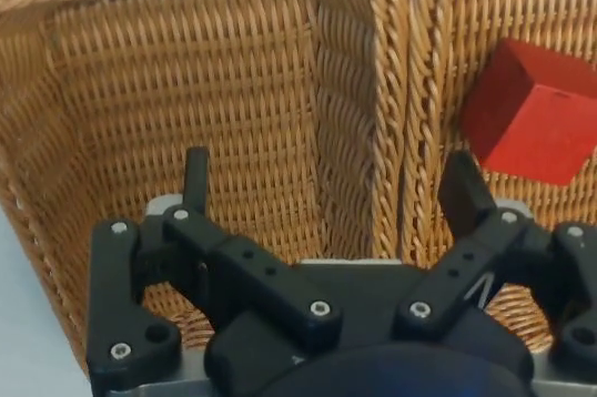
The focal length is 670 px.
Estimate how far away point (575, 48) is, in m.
0.355
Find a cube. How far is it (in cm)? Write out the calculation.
Location: (530, 112)
Edge pixels: (517, 175), (548, 49)
Size in the image = √((548 − 517)² + (175 − 49)²) = 130 px
Actual size ≈ 6.5 cm
Depth = focal length × actual size ÷ size in the image = 670 × 6.5 ÷ 130 = 33.5 cm
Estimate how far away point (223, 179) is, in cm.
39.9
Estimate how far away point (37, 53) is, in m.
0.328
